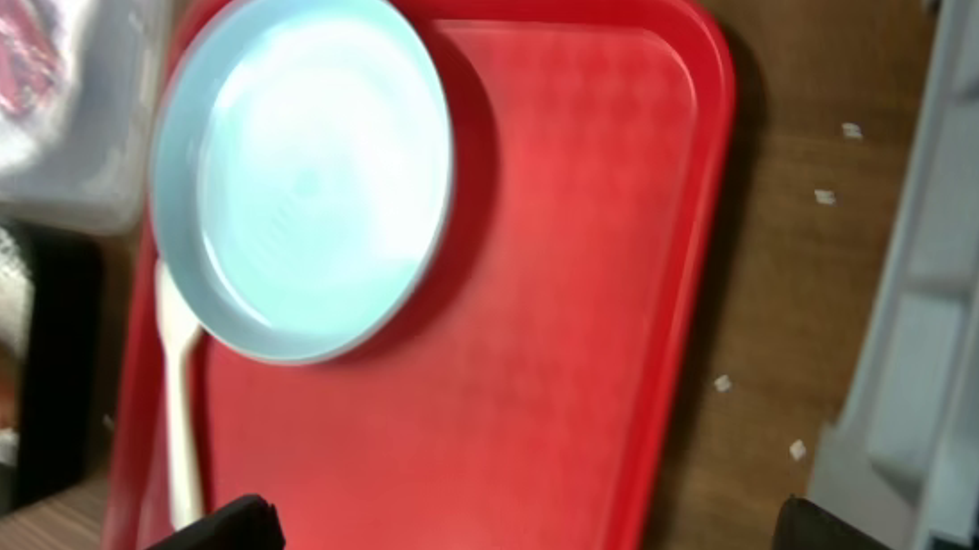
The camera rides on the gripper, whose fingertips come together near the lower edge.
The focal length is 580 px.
how far ahead of the gripper tips is the red tray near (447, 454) along its axis
In cm, please.
14.9
In camera terms, does the TCP go up or down to point at the light teal bowl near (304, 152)?
up
fingertips to the light teal bowl, forward component along the tool axis only in cm?
23.3
How much left-right adjustment before the fingers are lined up with the red tray in cm?
left by 3.7
You're trying to reach the light teal bowl. Move left or right?
left
